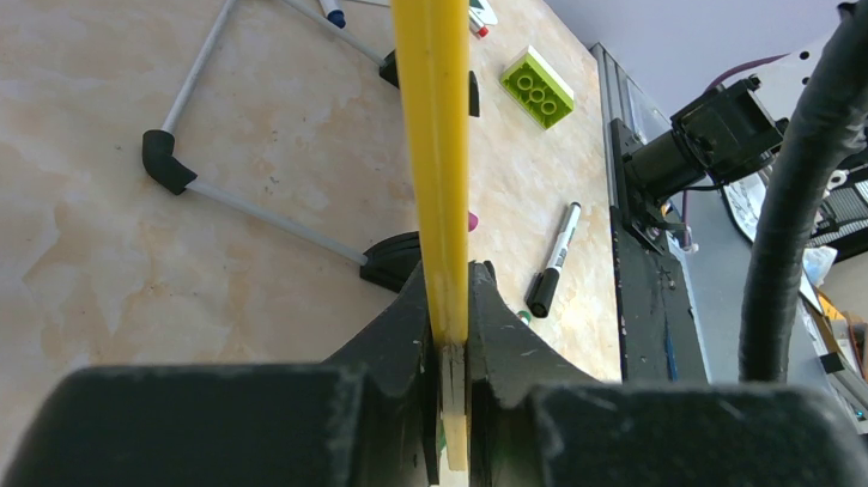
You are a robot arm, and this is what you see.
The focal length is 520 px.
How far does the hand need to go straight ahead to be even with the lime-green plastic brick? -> about 12.0 inches
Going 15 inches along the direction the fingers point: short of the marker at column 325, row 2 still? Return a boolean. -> false
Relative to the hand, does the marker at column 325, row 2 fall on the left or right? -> left
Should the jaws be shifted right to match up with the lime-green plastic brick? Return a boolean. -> true
